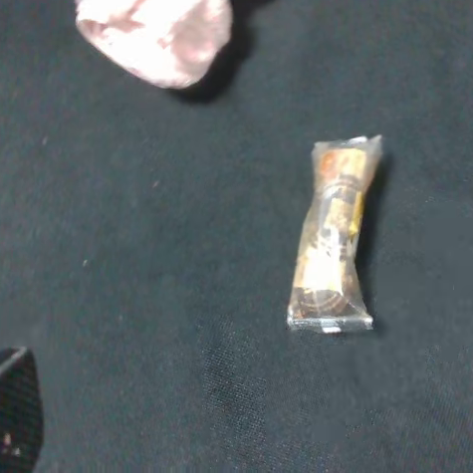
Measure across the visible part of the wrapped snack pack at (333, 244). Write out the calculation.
True span ≈ 12.9 cm
Opposite edges: (329, 333), (339, 141)
Apparent span = √((339 − 329)² + (333 − 141)²) = 192 px
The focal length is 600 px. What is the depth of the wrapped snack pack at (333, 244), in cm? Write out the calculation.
Depth = focal length × true span / apparent span = 600 × 12.9 / 192 = 40.3 cm
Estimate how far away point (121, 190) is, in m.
0.434
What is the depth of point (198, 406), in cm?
39.1
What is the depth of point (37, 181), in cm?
43.9
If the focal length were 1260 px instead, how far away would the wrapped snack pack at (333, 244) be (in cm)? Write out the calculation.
Depth = focal length × true span / apparent span = 1260 × 12.9 / 192 = 84.7 cm
